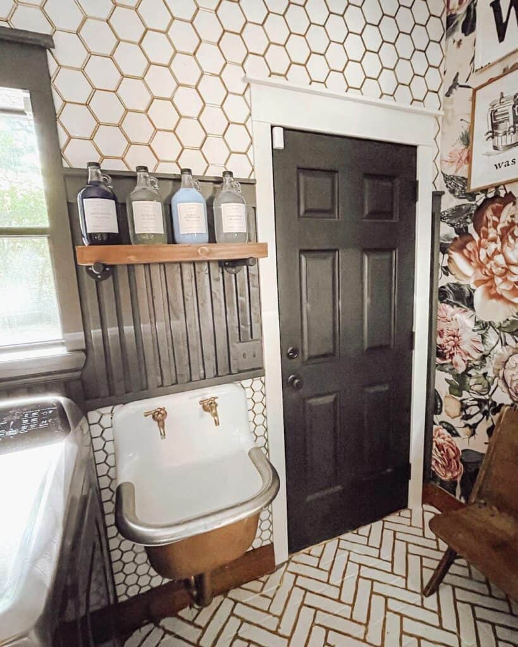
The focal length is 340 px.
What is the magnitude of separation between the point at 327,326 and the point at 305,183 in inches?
26.0

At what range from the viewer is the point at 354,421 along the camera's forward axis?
179 cm

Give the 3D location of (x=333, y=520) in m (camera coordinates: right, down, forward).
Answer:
(0.40, 1.05, 1.82)

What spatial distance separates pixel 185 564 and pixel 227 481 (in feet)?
0.99

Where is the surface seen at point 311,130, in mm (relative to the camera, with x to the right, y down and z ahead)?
(224, -823, 1453)

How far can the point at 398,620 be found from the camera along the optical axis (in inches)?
55.2

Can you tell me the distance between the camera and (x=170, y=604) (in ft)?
4.84

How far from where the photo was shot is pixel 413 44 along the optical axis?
5.27 ft

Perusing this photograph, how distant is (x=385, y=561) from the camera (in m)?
1.69

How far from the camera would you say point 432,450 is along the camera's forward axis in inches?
79.7

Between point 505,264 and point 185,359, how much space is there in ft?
4.92

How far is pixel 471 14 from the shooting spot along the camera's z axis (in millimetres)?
1547

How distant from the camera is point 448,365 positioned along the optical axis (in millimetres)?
1890

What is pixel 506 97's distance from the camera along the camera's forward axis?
146cm

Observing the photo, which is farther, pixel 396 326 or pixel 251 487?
pixel 396 326

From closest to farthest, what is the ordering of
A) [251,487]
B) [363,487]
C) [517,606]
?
[251,487] < [517,606] < [363,487]

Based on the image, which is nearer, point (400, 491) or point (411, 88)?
point (411, 88)

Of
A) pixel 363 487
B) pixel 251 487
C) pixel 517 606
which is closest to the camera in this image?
pixel 251 487

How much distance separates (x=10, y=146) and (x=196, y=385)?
3.45 ft

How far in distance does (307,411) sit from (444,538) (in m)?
0.75

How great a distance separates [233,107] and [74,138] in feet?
1.93

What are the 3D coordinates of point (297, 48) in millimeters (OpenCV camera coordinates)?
(156, -1113, 1378)

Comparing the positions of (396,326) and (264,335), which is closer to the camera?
(264,335)
